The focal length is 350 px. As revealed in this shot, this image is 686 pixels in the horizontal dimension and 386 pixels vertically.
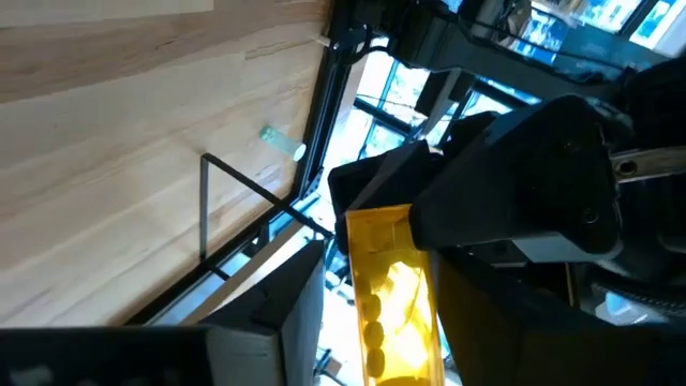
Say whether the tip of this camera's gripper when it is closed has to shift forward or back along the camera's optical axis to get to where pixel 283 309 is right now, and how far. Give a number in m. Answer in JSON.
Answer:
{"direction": "back", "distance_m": 0.046}

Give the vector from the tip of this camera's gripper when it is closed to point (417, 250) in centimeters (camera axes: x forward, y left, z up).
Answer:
(-0.6, -0.9, 0.2)

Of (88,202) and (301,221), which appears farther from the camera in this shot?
(301,221)

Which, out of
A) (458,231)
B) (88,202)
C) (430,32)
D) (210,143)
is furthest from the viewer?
(430,32)

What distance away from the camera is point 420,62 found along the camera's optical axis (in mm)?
464

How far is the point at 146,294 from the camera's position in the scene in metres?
0.443

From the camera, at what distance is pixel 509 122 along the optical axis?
12.2cm

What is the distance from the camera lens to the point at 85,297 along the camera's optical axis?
0.351 m

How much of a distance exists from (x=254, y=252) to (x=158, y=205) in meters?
0.249

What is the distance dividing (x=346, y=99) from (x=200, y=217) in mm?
371

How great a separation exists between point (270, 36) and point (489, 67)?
0.279 metres

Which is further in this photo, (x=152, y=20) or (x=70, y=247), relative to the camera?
(x=70, y=247)

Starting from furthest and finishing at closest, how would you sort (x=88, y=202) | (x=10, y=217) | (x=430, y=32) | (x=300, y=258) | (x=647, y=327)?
1. (x=430, y=32)
2. (x=88, y=202)
3. (x=10, y=217)
4. (x=300, y=258)
5. (x=647, y=327)

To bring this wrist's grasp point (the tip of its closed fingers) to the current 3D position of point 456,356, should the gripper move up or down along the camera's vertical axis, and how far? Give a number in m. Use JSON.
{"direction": "down", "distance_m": 0.022}

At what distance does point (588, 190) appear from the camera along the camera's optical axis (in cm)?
12.3

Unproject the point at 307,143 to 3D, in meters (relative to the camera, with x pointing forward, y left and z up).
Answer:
(0.636, 0.080, 0.093)

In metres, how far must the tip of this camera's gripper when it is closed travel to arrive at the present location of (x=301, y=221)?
0.271

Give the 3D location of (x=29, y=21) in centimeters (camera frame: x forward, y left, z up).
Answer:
(19.9, 18.6, 9.9)

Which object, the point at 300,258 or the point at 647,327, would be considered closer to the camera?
the point at 647,327

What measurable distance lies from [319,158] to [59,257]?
0.457 m

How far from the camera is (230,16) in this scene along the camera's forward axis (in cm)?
32.8

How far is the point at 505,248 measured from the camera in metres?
0.151

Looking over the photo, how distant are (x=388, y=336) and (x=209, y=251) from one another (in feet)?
1.622

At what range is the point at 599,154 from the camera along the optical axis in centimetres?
12.3

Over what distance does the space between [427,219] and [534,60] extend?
1.420 ft

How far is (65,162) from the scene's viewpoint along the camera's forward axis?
26.0 centimetres

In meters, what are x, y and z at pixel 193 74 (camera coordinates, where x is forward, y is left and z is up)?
(0.324, 0.148, 0.112)
